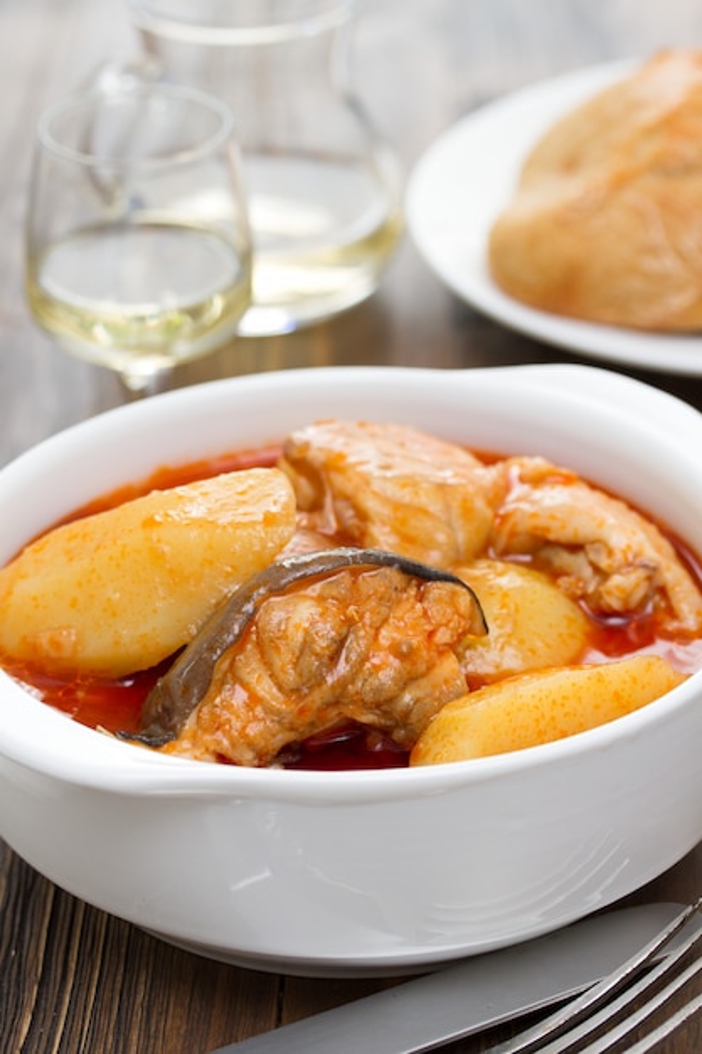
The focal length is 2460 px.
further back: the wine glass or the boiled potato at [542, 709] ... The wine glass
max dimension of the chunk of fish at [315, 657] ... 73 mm
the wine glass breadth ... 65 mm
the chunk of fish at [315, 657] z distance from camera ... 503 mm
